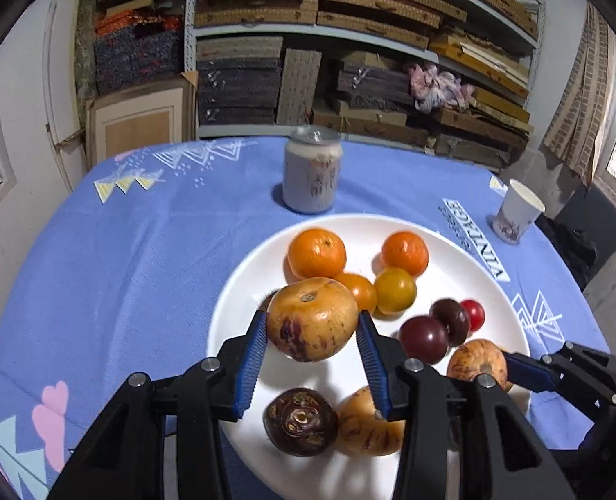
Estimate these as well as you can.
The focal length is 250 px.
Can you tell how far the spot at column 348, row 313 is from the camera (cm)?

About 10.9 cm.

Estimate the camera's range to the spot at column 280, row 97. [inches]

The depth is 41.2 in.

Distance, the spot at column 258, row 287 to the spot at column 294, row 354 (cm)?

Best guess: 9.3 cm.

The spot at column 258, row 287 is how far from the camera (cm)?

Depth: 18.9 cm.

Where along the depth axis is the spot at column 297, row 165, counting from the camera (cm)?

About 25.6 cm.

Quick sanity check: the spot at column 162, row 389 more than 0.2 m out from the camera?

No

